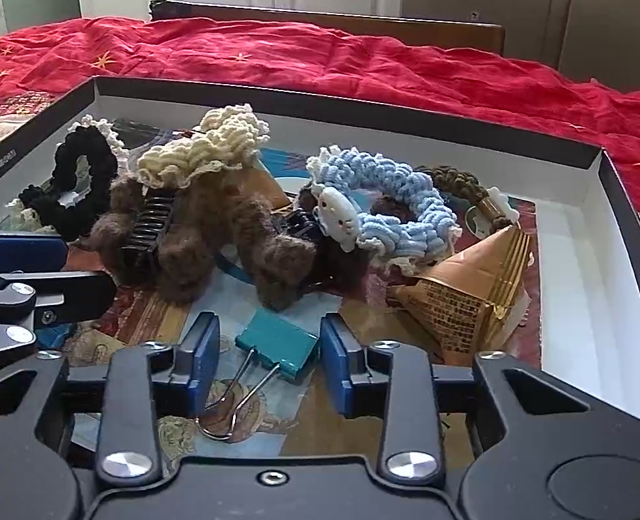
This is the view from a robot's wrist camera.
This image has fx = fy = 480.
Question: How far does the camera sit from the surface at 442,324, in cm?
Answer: 15.6 cm

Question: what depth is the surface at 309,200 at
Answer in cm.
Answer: 19.4 cm

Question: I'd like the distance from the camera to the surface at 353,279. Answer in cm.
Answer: 19.7 cm

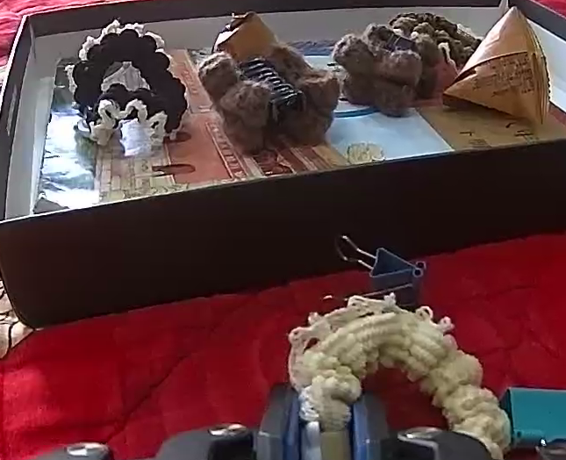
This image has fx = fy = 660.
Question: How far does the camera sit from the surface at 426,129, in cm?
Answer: 30.0 cm

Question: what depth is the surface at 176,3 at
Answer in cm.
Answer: 36.0 cm

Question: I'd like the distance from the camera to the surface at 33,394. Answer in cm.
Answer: 17.4 cm

